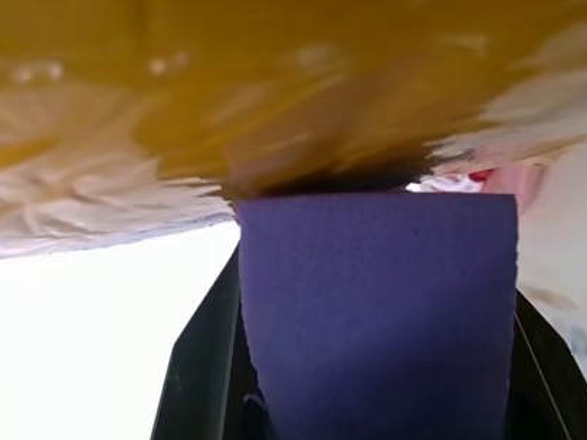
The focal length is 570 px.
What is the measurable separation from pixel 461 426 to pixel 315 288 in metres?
0.02

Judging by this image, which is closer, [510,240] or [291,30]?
[291,30]

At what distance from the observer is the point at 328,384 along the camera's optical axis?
63mm

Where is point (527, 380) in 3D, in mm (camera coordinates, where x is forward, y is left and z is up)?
(67, -27, -18)

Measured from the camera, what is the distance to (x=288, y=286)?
6.2cm

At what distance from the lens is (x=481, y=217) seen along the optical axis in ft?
0.20

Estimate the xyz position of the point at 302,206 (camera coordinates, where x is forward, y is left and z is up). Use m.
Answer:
(0.064, -0.001, 0.002)

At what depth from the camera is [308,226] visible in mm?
62

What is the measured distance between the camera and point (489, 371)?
0.213 ft

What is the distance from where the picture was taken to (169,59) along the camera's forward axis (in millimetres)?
42

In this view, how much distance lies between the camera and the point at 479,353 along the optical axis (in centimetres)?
6.4

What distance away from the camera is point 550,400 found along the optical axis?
0.211ft

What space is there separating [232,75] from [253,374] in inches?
1.44

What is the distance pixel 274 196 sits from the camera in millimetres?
69

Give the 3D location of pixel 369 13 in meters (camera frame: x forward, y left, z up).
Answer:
(0.041, -0.006, 0.015)

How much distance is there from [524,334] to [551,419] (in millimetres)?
11

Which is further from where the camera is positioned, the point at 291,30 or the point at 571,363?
the point at 571,363

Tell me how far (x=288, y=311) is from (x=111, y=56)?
1.29 inches

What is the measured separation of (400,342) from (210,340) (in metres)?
0.02

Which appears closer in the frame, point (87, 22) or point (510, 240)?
point (87, 22)
